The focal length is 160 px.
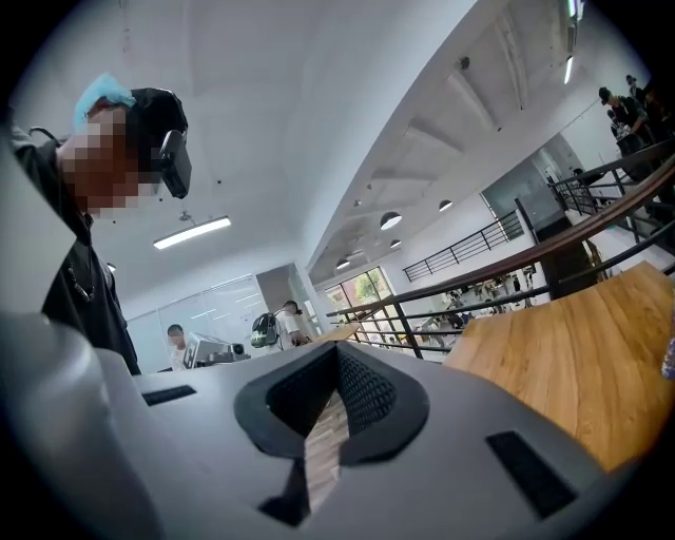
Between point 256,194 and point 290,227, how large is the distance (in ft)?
3.604

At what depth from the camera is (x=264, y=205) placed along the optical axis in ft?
9.564

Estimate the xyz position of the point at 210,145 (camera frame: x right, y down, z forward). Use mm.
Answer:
(-1744, -1662, 1511)

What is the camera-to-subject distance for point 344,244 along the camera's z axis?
20.555 feet

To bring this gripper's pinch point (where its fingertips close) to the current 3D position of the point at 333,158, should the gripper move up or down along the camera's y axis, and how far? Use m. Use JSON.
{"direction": "up", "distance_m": 1.182}

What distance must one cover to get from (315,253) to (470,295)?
8.187m

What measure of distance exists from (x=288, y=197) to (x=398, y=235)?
229.21 inches

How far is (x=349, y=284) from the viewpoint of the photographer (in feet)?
24.994

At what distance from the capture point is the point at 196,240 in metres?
2.541

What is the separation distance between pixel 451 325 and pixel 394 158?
6.365 metres

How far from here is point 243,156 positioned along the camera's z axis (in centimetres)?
193.8

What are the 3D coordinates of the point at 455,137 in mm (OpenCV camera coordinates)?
(3209, -3530, 3059)

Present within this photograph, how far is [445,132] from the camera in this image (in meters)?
2.860

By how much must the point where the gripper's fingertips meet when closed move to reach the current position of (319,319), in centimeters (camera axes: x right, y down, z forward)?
(-37.2, 100.7, 299.6)

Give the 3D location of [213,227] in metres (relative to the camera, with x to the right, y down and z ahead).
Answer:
(-1.730, -0.544, 1.863)

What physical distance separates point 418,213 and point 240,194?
21.118 feet

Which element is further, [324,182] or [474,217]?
[474,217]

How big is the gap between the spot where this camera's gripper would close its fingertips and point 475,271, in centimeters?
110.7

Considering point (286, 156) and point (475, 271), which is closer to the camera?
point (475, 271)

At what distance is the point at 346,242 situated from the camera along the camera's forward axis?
630.7 cm

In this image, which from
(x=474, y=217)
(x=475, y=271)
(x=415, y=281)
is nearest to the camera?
(x=475, y=271)

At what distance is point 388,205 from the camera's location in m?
5.355

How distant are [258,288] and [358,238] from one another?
471.9 cm

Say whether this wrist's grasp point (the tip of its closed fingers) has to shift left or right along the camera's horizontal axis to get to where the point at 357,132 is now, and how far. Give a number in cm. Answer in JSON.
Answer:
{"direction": "right", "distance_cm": 16.7}

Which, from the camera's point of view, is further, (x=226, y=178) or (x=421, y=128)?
(x=421, y=128)

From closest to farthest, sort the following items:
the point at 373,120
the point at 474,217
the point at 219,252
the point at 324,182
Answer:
the point at 373,120 < the point at 324,182 < the point at 219,252 < the point at 474,217

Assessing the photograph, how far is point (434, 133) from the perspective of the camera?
2.873m
